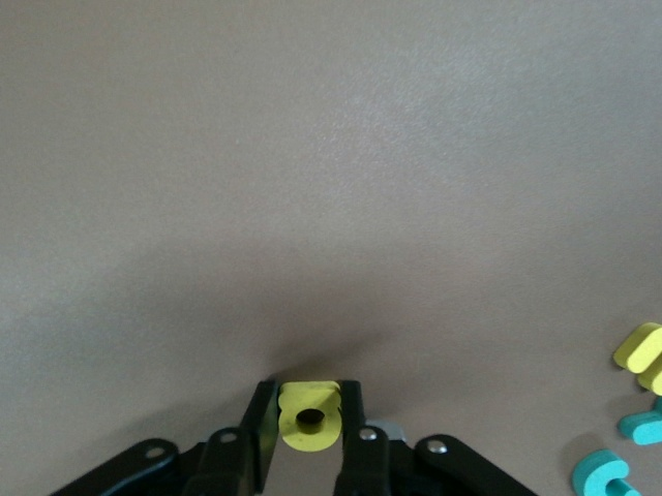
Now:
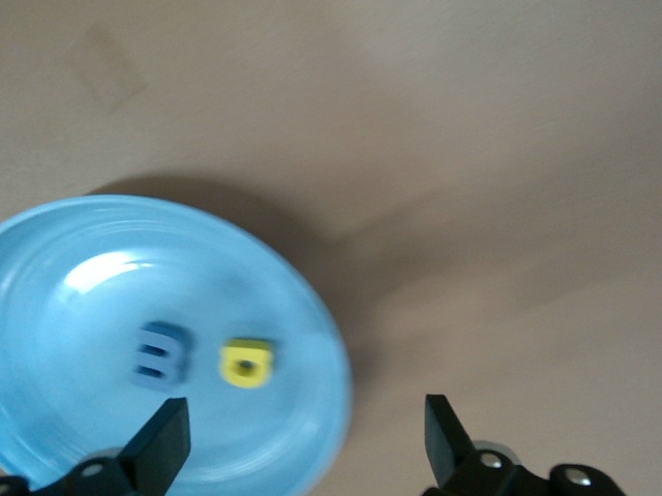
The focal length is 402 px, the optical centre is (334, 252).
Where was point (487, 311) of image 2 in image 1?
out of view
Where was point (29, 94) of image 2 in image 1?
out of view
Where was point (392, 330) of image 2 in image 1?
out of view
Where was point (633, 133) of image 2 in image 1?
[43, 473]
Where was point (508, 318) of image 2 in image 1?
out of view
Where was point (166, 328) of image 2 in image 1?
out of view
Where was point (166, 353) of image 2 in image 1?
out of view
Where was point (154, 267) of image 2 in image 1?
out of view
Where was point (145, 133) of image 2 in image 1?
out of view
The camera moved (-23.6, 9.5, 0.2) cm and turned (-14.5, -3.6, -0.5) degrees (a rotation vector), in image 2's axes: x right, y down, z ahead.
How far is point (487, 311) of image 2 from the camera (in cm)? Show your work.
Match in image 1: out of view, so can't triangulate
Depth by eye ≈ 20.6 cm
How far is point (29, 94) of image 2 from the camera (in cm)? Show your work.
Match in image 1: out of view, so can't triangulate
Depth by eye ≈ 17.4 cm
